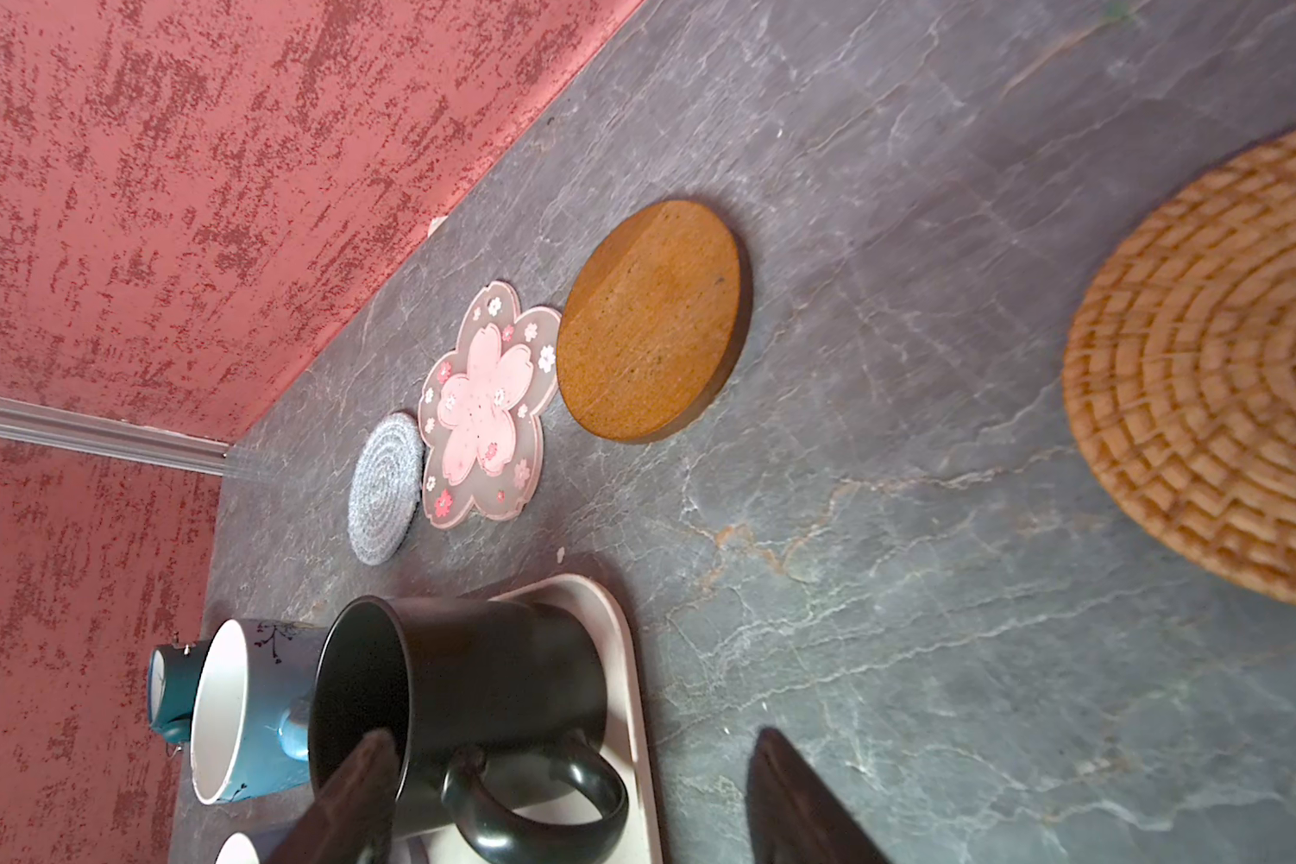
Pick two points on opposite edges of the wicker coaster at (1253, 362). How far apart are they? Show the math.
Real size ≈ 9.8 cm
Edge pixels: (1231, 159), (1231, 581)
Size in the image = 581 − 159 = 422 px
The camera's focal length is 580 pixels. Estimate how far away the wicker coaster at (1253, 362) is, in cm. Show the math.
Distance = focal length × real size ÷ size in the image = 580 × 9.8 ÷ 422 = 13.5 cm
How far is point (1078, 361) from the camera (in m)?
0.16
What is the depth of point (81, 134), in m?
0.41
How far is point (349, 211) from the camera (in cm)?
49.5
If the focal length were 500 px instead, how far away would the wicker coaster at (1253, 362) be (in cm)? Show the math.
Distance = focal length × real size ÷ size in the image = 500 × 9.8 ÷ 422 = 11.6 cm
